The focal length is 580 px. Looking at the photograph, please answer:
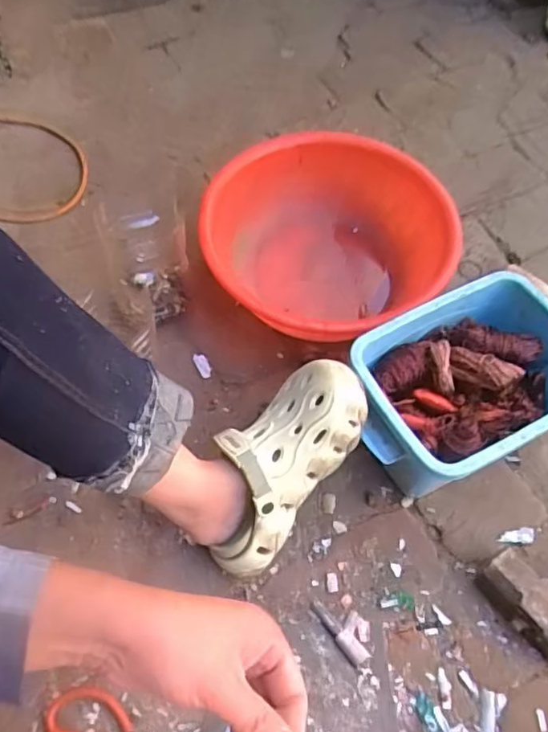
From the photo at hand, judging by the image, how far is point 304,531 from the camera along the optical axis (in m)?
0.721

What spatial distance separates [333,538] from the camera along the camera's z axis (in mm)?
717

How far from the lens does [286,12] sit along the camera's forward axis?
1330 millimetres

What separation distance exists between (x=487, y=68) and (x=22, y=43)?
0.956 m

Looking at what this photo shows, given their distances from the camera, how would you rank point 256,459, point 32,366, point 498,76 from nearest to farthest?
point 32,366 < point 256,459 < point 498,76

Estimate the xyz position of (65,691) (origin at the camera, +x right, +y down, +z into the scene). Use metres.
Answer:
(-0.227, 0.353, 0.623)

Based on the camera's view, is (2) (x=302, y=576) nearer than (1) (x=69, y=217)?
Yes

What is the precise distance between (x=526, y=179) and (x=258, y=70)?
1.863 feet

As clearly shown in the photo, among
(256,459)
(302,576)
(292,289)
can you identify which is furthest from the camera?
(292,289)

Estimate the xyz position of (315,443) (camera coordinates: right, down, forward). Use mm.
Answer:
(45, 83, 629)

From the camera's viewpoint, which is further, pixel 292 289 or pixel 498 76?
pixel 498 76

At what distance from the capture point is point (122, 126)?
107.6cm

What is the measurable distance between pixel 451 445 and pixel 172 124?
2.656 ft

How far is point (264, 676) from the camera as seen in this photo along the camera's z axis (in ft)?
1.077

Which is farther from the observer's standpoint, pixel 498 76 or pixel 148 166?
pixel 498 76

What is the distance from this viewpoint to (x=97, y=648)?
30.4cm

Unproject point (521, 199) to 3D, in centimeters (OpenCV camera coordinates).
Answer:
(41.9, -28.1, 100.4)

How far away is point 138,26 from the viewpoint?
122.4 centimetres

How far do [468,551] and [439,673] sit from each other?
145 millimetres

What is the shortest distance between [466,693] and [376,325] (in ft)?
1.368

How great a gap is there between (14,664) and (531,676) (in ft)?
1.868

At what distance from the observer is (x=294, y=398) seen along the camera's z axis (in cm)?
64.5

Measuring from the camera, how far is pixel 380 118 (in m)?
1.128
